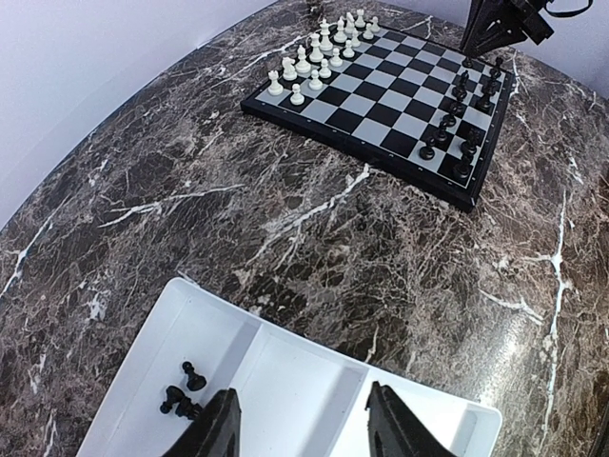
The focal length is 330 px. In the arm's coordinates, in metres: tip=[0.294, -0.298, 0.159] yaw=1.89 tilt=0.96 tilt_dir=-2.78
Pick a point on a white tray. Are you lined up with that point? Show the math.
White tray: at (303, 392)
Where the gripper would land if lowered vertically: (317, 405)
Gap right in the picture ≈ -0.010 m
Gap up in the picture ≈ 0.010 m
Picture right, in the arm's axes = (cos(yaw), sin(yaw)) = (cos(1.89), sin(1.89)) = (-0.314, 0.949)
Picture up, in the arm's axes = (-sin(yaw), cos(yaw)) = (-0.949, -0.314)
Move = gap right * picture right + gap up * picture up = -0.010 * (-0.314, 0.949) + 0.010 * (-0.949, -0.314) = (-0.006, -0.013) m
Target = tip + move = (0.294, -0.298) + (-0.006, -0.013) = (0.288, -0.311) m
Distance to move = sqrt((-0.006)^2 + (-0.013)^2) = 0.014 m
Lined up (within 0.02 m)? 0.014 < 0.02, so yes
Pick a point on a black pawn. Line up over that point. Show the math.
Black pawn: at (197, 381)
Where the gripper would land if lowered vertically: (317, 405)
Gap right in the picture ≈ -0.089 m
Gap up in the picture ≈ 0.016 m
Picture right, in the arm's axes = (cos(yaw), sin(yaw)) = (cos(1.89), sin(1.89)) = (-0.314, 0.949)
Picture up, in the arm's axes = (-sin(yaw), cos(yaw)) = (-0.949, -0.314)
Move = gap right * picture right + gap up * picture up = -0.089 * (-0.314, 0.949) + 0.016 * (-0.949, -0.314) = (0.013, -0.089) m
Target = tip + move = (0.294, -0.298) + (0.013, -0.089) = (0.307, -0.387) m
Distance to move = sqrt(0.013^2 + (-0.089)^2) = 0.090 m
Lined up already (within 0.02 m)? 0.090 >= 0.02, so no
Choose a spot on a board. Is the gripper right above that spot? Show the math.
Board: at (385, 100)
Where the gripper would land if lowered vertically: (317, 405)
Gap right in the picture ≈ 0.094 m
Gap up in the picture ≈ 0.303 m
Picture right, in the arm's axes = (cos(yaw), sin(yaw)) = (cos(1.89), sin(1.89)) = (-0.314, 0.949)
Picture up, in the arm's axes = (-sin(yaw), cos(yaw)) = (-0.949, -0.314)
Move = gap right * picture right + gap up * picture up = 0.094 * (-0.314, 0.949) + 0.303 * (-0.949, -0.314) = (-0.317, -0.006) m
Target = tip + move = (0.294, -0.298) + (-0.317, -0.006) = (-0.023, -0.304) m
Distance to move = sqrt((-0.317)^2 + (-0.006)^2) = 0.317 m
Lined up (within 0.02 m)? 0.317 >= 0.02, so no
